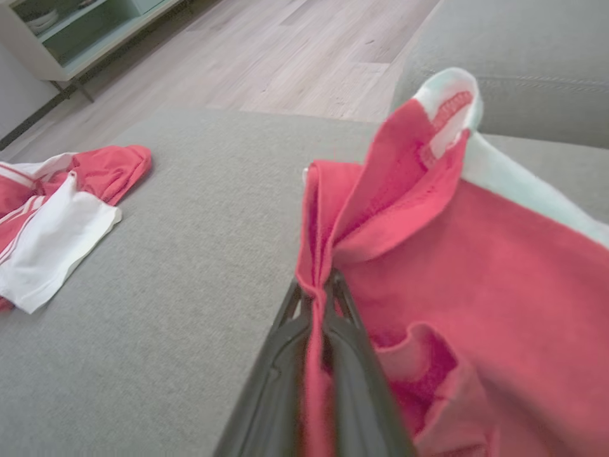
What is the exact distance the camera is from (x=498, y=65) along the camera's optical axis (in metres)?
0.383

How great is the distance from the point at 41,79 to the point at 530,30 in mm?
2320

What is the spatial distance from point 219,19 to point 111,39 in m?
0.623

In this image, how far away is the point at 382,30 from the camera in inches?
50.75

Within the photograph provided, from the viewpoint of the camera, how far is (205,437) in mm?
175

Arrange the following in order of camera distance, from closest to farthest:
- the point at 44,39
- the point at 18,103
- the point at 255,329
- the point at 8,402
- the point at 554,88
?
the point at 255,329 → the point at 8,402 → the point at 554,88 → the point at 44,39 → the point at 18,103

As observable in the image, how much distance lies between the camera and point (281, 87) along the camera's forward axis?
124.4cm

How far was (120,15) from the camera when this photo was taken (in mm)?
1863

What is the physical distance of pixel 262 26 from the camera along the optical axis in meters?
1.693

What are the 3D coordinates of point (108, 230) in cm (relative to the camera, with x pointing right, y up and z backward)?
(-20.2, -0.2, -32.5)

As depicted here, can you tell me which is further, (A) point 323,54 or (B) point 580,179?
(A) point 323,54

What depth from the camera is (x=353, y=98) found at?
1058 millimetres

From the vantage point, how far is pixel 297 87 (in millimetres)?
1203

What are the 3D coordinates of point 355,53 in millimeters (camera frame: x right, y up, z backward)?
(197, 669, -1238)

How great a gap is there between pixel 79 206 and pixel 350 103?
2.927ft

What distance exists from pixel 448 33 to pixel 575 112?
0.654ft

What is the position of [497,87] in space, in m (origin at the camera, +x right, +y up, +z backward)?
(0.237, 0.174, -0.385)

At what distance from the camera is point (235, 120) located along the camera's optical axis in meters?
0.413

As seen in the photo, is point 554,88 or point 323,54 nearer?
point 554,88

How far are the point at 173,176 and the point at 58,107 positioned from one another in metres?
2.113

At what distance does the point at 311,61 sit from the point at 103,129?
1.014 m

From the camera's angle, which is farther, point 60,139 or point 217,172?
point 60,139

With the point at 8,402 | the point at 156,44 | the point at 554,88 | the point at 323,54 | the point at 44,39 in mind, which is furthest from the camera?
the point at 156,44
